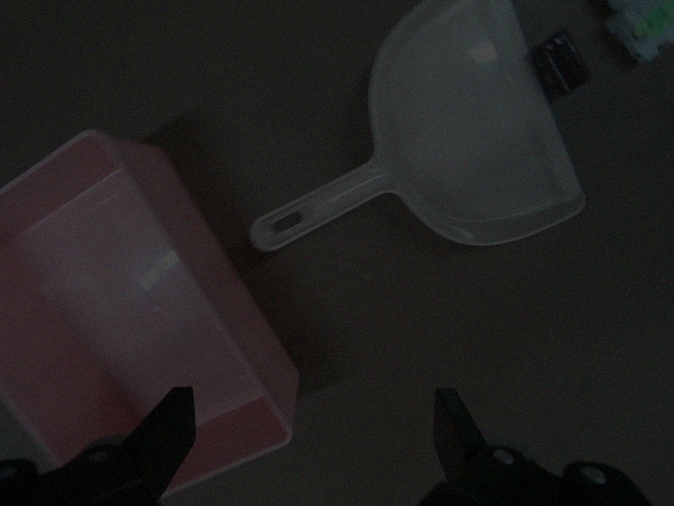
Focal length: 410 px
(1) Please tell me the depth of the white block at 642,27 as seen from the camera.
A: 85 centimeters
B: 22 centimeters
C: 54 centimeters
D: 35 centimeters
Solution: D
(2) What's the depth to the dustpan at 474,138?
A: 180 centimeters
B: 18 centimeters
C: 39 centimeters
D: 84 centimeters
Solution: C
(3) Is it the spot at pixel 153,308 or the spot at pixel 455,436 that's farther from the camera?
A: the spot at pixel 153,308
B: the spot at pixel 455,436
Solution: A
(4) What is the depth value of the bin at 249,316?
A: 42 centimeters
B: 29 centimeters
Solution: A
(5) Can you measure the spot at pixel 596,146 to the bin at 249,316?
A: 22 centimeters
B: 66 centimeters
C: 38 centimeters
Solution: C
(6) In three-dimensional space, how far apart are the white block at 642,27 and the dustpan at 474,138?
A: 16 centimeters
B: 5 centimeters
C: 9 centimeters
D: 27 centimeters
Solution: A
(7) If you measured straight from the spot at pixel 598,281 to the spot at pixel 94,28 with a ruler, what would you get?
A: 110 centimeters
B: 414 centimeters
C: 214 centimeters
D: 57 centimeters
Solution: D
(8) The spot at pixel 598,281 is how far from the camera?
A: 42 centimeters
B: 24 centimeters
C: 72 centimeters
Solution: A
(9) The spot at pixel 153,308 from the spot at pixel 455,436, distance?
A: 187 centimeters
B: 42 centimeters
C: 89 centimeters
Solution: B
